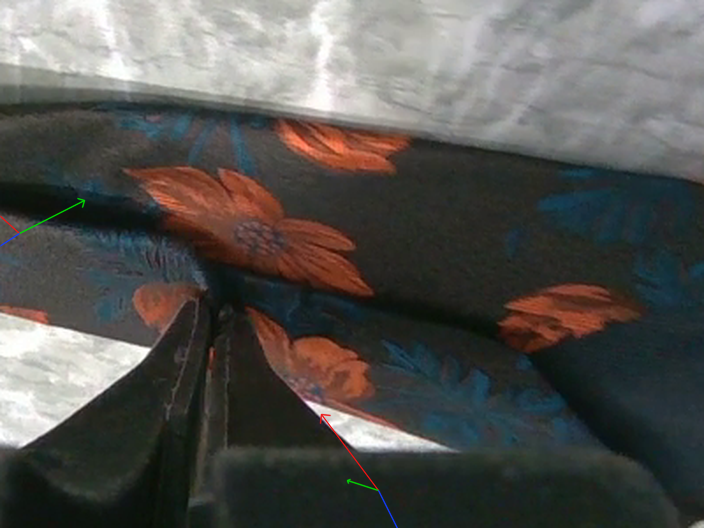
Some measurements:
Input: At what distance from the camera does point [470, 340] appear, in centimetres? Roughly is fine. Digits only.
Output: 13
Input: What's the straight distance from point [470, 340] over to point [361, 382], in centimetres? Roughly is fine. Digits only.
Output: 3
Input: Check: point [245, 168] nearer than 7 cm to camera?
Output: No
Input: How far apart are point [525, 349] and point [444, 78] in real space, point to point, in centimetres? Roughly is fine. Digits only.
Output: 5
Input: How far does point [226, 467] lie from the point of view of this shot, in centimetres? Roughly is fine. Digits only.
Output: 3
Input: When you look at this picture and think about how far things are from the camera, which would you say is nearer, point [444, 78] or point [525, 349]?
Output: point [444, 78]
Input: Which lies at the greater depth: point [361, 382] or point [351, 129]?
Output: point [361, 382]
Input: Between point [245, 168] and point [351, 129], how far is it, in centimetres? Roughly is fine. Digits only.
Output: 2
